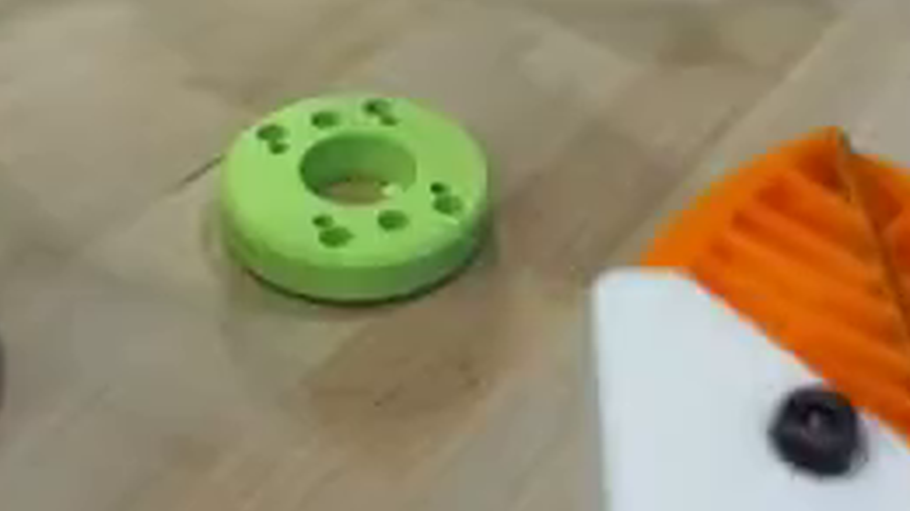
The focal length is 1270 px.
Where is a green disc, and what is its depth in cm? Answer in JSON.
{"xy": [351, 169], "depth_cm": 43.3}
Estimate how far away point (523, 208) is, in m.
0.437
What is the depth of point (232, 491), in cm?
33.6
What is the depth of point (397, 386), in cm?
36.9
